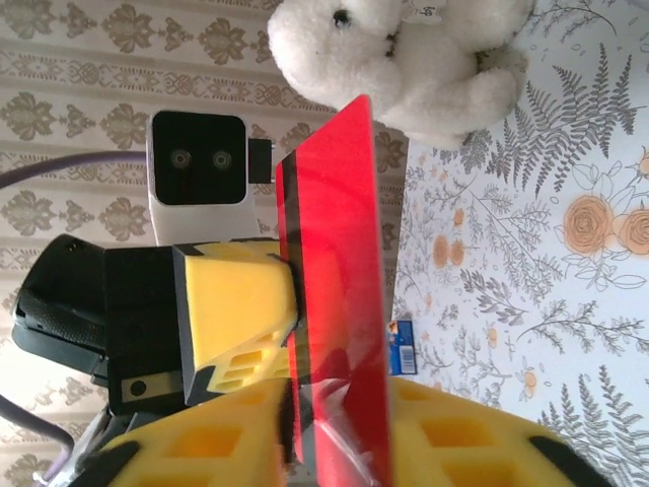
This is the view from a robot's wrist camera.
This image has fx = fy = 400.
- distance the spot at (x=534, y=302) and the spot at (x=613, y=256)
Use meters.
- 0.079 meters
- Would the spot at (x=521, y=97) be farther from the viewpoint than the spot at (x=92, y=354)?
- yep
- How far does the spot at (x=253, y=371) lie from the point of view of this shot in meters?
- 0.131 meters
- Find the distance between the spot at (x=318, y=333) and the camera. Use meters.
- 0.095 meters
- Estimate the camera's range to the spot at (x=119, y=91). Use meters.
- 0.589 meters
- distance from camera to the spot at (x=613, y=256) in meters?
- 0.244 meters
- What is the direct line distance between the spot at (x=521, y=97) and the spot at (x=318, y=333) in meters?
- 0.334 meters
